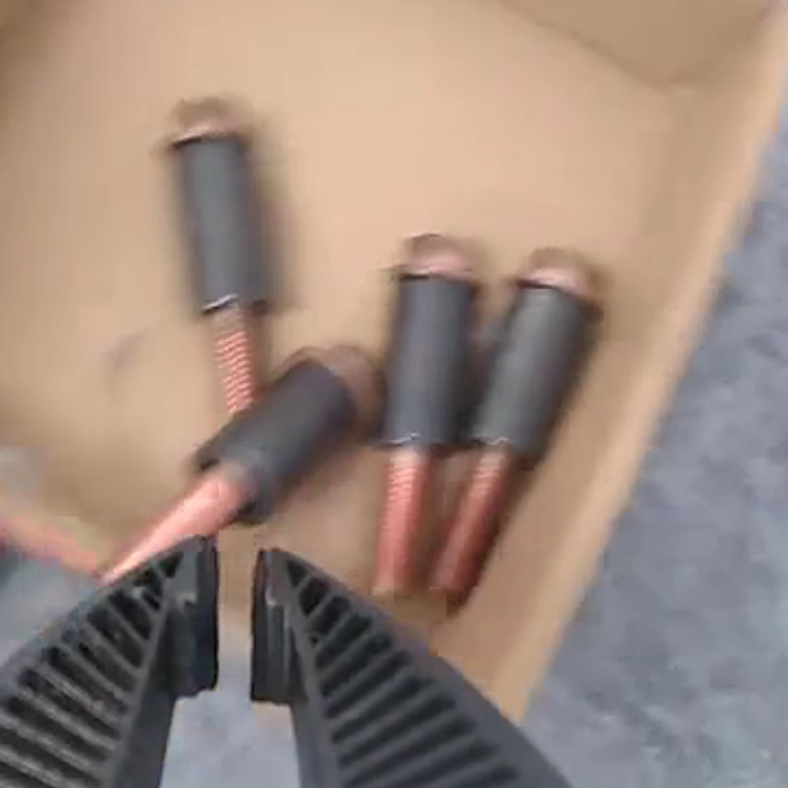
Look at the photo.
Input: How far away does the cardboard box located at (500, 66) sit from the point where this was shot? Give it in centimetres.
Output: 23.2
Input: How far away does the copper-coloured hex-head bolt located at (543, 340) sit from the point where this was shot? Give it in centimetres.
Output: 20.7
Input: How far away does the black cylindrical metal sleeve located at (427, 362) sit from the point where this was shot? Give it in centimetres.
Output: 20.3
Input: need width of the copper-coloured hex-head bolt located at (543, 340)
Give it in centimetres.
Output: 1.6
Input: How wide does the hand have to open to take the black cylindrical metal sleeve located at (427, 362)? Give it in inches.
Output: 0.7
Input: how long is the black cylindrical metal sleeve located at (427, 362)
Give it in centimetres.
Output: 3.6
